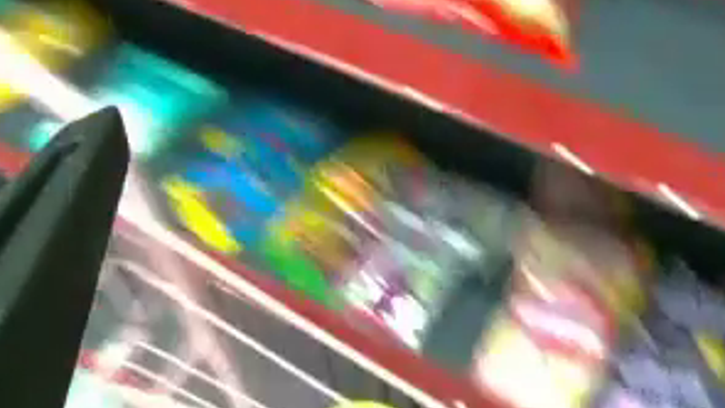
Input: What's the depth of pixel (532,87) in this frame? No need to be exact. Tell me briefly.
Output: Pixel (532,87) appears at a camera distance of 531 millimetres.
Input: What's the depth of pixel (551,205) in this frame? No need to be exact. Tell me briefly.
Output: Pixel (551,205) appears at a camera distance of 957 millimetres.
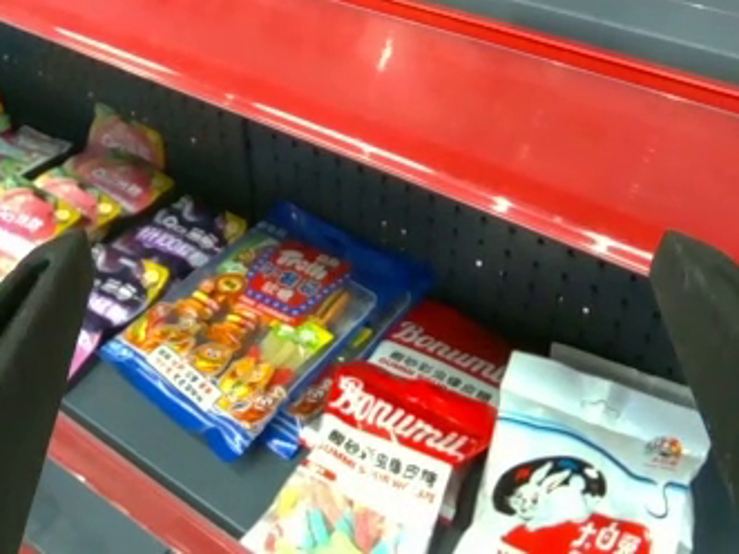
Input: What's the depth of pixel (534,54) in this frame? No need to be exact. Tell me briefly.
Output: Pixel (534,54) appears at a camera distance of 162 millimetres.
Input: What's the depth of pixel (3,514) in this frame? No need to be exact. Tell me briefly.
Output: Pixel (3,514) appears at a camera distance of 86 millimetres.
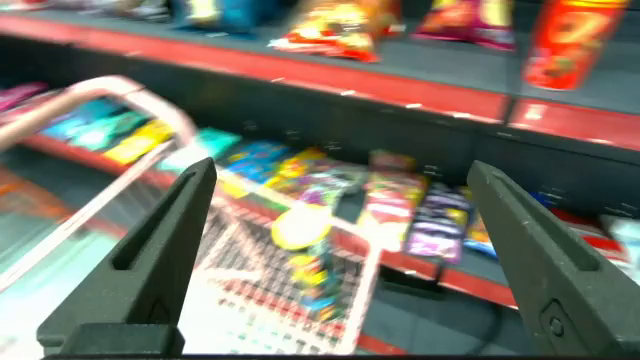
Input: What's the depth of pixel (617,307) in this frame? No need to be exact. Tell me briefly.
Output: Pixel (617,307) appears at a camera distance of 68 millimetres.
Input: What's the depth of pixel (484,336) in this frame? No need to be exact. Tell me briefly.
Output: Pixel (484,336) appears at a camera distance of 1022 millimetres.
